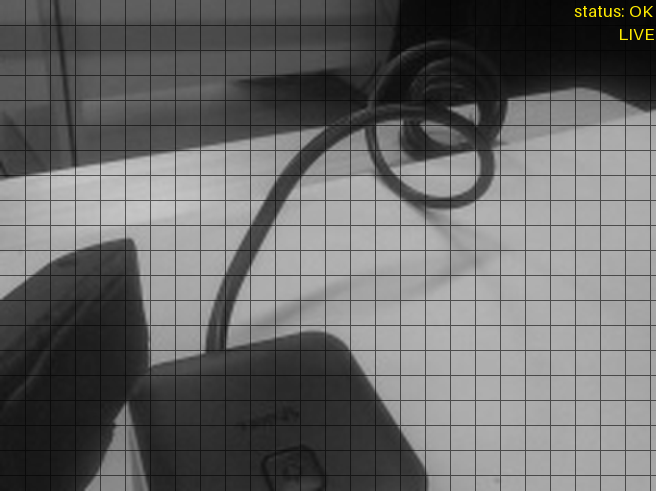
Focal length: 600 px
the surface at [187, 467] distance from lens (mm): 133
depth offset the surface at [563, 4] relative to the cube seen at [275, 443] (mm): 1039
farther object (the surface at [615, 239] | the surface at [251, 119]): surface at [251, 119]
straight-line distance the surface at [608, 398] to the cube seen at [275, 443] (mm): 166
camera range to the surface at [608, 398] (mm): 244
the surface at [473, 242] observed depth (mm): 324
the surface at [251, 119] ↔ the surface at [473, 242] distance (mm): 1543
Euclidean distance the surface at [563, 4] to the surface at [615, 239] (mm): 1014
